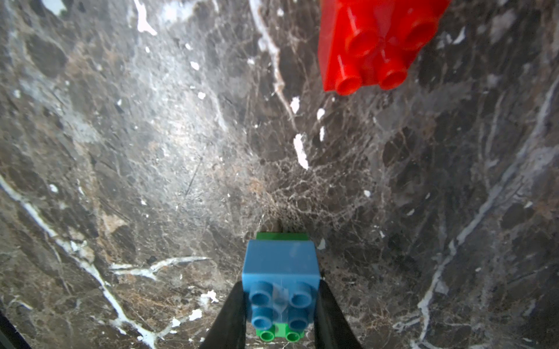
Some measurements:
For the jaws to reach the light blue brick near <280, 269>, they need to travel 0.1 cm right, 1.9 cm up and 0.5 cm back.
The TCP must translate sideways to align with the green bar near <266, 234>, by 0.7 cm left.
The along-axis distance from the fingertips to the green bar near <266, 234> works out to 3.1 cm.
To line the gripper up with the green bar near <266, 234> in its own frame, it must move 0.6 cm up.
